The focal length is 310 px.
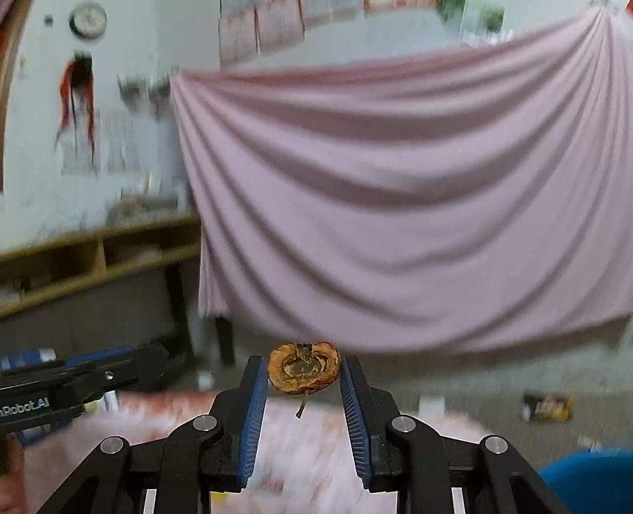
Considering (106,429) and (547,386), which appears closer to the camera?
(106,429)

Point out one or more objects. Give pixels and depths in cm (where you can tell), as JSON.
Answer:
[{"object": "dark wrapper", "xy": [548, 407], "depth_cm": 78.9}, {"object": "blue bin", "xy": [617, 504]}, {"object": "brown dried apple core", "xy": [303, 368], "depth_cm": 12.0}]

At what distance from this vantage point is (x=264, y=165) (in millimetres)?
1067

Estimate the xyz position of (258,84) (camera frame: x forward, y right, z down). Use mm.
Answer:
(1011, -202, -640)

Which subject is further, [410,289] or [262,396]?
[410,289]

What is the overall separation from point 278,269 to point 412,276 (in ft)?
1.459

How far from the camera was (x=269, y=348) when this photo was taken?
4.214 feet

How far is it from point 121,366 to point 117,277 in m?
0.865

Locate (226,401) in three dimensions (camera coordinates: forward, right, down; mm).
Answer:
(85, -27, 44)

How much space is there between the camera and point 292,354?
12.2 cm

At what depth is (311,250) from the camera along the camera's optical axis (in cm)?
102.1

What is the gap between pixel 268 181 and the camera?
1060 mm

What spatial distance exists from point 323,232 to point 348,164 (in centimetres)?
23.6

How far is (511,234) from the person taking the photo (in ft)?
2.673

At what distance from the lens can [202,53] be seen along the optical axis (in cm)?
115.3

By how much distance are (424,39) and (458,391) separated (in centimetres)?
126.4

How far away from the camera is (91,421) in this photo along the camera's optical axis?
25.8cm

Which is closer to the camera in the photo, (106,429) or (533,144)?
(106,429)
